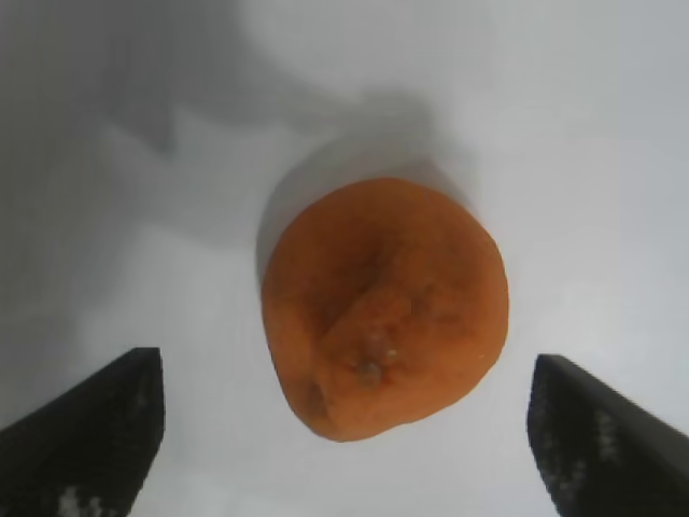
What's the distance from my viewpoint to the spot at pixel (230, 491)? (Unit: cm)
23.7 centimetres
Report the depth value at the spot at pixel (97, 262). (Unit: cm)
22.6 centimetres
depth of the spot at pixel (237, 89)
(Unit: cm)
20.7 centimetres
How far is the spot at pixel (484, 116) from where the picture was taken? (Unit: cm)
19.6 centimetres
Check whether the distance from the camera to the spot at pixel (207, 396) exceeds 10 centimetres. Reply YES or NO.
YES
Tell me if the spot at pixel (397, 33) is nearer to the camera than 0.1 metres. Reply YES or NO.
NO
